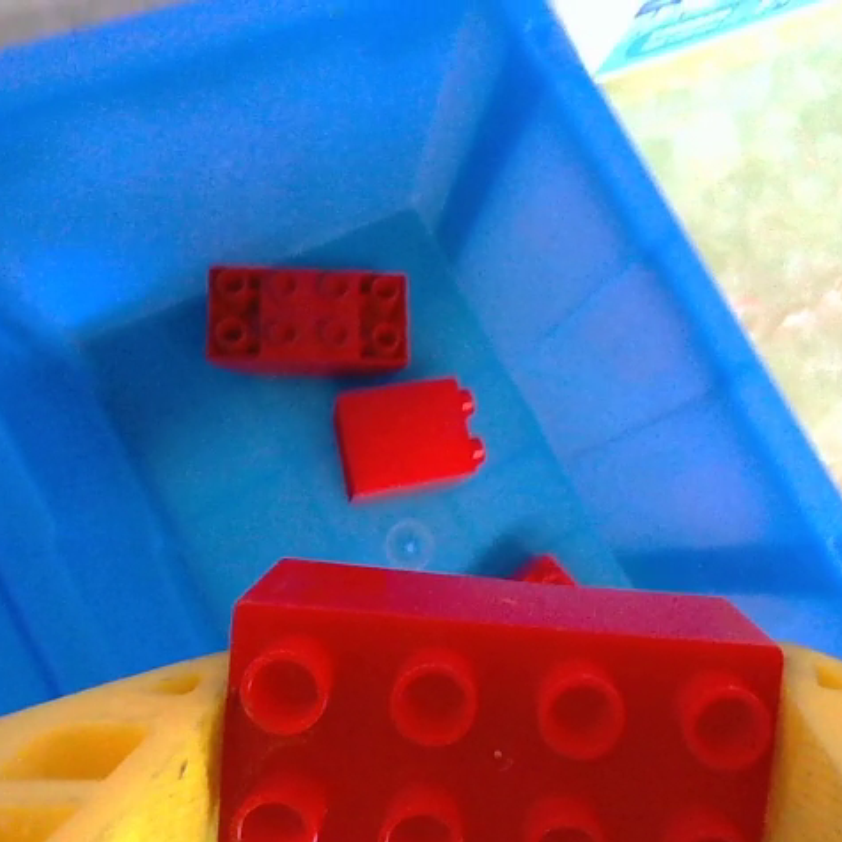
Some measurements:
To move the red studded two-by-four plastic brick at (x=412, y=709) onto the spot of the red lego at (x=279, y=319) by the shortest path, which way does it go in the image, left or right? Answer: Left.
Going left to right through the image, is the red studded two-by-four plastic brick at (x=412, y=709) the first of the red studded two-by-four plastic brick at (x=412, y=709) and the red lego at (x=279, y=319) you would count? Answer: No.
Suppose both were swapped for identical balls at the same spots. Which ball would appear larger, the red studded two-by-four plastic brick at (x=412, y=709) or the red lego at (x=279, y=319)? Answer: The red studded two-by-four plastic brick.
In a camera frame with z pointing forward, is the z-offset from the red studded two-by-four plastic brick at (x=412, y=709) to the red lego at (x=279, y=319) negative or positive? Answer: Positive.
